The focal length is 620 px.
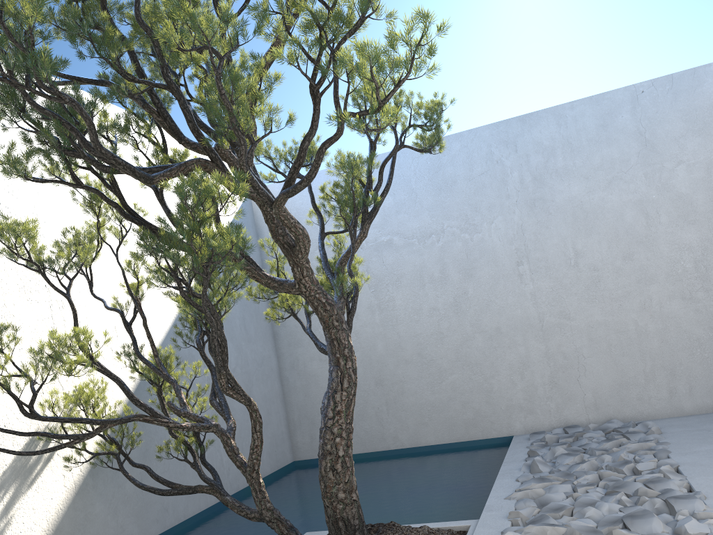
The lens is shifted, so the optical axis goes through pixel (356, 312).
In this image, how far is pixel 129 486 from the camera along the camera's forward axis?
387 cm

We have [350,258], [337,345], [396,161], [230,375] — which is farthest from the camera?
[396,161]

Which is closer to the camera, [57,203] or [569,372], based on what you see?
[57,203]

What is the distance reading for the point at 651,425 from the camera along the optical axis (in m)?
4.65

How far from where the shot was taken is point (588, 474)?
366 cm

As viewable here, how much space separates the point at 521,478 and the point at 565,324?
6.20ft

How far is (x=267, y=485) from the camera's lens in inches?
210

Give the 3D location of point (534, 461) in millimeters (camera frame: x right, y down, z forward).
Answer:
(1161, 974, 4021)

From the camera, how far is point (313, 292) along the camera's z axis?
114 inches

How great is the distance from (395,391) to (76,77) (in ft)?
12.9

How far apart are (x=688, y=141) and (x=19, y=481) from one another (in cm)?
527

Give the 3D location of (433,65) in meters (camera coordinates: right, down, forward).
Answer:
(0.21, -0.69, 1.72)

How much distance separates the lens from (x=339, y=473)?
8.87 feet

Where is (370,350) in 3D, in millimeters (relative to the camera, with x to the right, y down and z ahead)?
(135, 365, 5831)

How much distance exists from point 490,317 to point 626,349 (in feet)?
3.74

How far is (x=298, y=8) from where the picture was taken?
195cm

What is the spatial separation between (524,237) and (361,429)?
2.32 metres

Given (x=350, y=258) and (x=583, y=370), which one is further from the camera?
(x=583, y=370)

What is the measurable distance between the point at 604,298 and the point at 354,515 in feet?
11.0

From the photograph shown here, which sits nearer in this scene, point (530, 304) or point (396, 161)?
point (530, 304)

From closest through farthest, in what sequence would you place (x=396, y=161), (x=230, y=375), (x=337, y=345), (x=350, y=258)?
(x=230, y=375)
(x=337, y=345)
(x=350, y=258)
(x=396, y=161)

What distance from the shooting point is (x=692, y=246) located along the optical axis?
16.3 feet

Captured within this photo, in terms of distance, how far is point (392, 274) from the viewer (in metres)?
5.76
